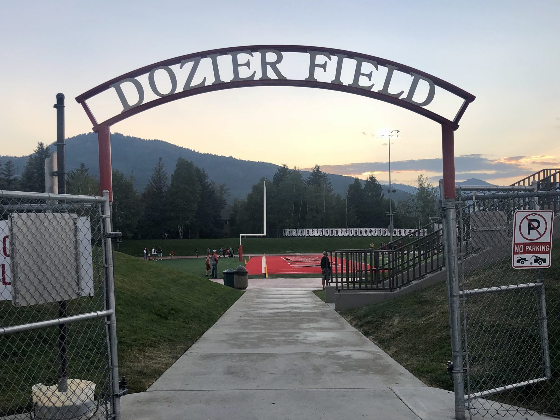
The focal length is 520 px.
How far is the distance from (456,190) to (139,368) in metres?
4.93

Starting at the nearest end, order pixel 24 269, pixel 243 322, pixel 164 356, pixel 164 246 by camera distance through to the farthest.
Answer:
pixel 24 269, pixel 164 356, pixel 243 322, pixel 164 246

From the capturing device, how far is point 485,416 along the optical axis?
5.18m

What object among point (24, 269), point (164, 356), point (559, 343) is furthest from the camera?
point (164, 356)

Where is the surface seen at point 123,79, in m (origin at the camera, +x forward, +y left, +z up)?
(6.77, 2.07, 1.73)

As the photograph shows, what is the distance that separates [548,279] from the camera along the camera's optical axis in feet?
28.8

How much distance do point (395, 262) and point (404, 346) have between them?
4971 mm

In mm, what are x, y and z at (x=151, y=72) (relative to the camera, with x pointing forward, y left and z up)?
(6780, 1712, 1823)

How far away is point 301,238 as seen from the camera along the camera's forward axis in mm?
80103

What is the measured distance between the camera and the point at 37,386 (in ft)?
16.3

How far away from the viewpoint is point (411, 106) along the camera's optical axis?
7.13 metres

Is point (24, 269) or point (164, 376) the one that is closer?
point (24, 269)

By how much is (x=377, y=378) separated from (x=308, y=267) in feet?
108

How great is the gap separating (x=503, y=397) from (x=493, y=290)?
4.50 ft

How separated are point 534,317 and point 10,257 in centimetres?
700

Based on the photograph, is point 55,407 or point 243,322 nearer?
point 55,407

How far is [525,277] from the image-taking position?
9879 mm

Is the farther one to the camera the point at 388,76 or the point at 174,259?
the point at 174,259

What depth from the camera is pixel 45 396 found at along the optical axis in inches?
190

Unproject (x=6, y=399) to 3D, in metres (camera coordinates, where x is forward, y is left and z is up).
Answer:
(5.78, 3.12, -2.16)

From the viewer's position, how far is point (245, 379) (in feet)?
22.1

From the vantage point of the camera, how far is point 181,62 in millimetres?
6841

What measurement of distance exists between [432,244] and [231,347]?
251 inches
